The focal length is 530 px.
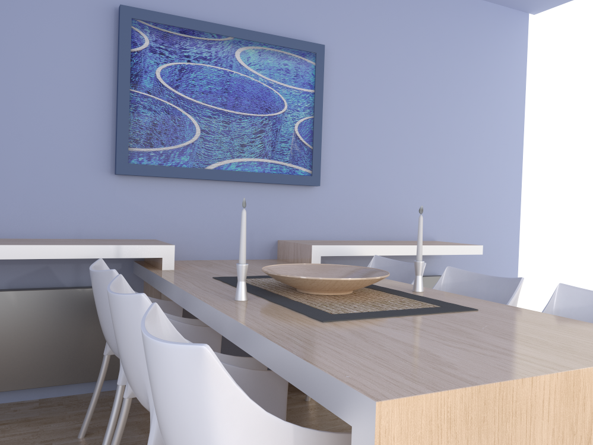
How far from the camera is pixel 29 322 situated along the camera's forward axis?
266 cm

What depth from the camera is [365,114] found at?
3.61 m

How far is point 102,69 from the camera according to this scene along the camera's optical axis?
2848 millimetres

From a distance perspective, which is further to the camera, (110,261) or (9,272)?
(110,261)

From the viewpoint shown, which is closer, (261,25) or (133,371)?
(133,371)

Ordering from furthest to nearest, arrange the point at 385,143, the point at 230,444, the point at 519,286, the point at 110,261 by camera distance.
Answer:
1. the point at 385,143
2. the point at 110,261
3. the point at 519,286
4. the point at 230,444

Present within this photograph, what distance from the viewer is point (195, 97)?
9.87ft

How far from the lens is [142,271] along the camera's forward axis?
2.70 meters

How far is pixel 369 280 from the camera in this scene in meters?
1.84

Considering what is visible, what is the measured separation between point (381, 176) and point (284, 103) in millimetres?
897

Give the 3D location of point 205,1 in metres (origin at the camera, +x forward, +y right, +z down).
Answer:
(3.09, -0.53, -1.29)

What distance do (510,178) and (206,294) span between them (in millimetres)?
3186

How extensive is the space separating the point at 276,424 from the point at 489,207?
3.59 meters

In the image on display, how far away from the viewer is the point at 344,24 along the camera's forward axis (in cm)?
351

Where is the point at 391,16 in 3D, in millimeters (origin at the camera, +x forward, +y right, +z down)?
(3677, 663, -1439)

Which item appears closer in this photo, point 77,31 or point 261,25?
point 77,31

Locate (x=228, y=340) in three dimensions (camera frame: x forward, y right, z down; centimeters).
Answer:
(322, -42, 72)

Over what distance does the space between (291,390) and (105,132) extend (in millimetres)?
1769

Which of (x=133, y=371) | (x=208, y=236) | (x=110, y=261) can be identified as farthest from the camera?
(x=208, y=236)

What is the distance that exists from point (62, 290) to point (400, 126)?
2.43 meters

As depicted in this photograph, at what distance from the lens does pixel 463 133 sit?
4.01 meters

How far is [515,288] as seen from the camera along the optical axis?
2125 mm

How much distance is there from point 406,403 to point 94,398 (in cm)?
185
